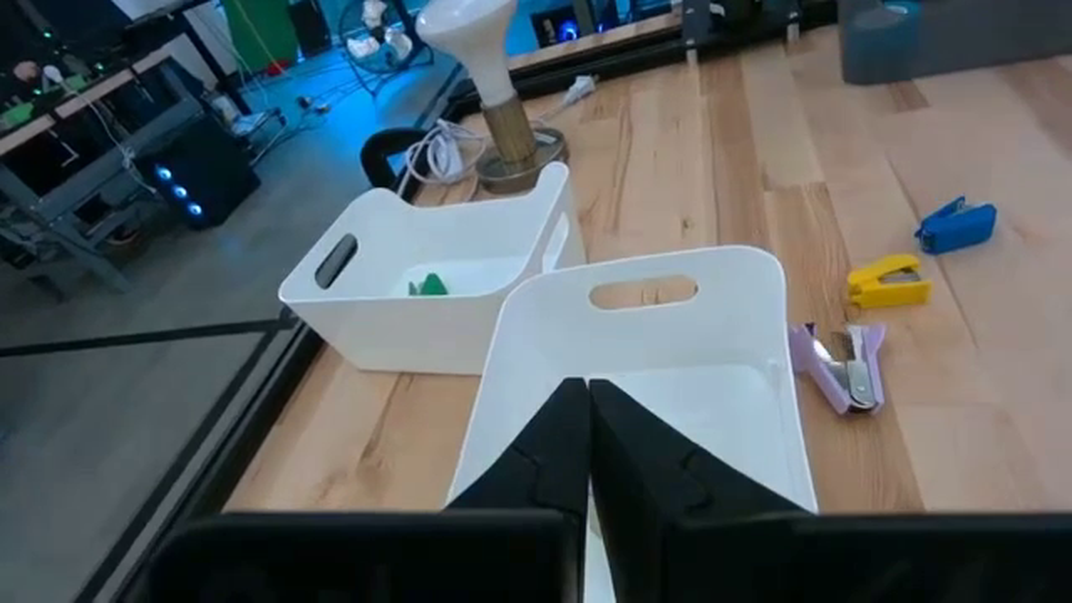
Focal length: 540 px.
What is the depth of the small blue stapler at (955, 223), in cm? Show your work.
Actual size ≈ 2.8 cm
Edges: (950, 203), (962, 247)
Size in pixels = √((962 − 950)² + (247 − 203)²) = 46 px
Depth = focal length × actual size ÷ size in pixels = 540 × 2.8 ÷ 46 = 32.9 cm
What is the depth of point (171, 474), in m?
1.68
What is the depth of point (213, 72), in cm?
366.1
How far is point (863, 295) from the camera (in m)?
0.30
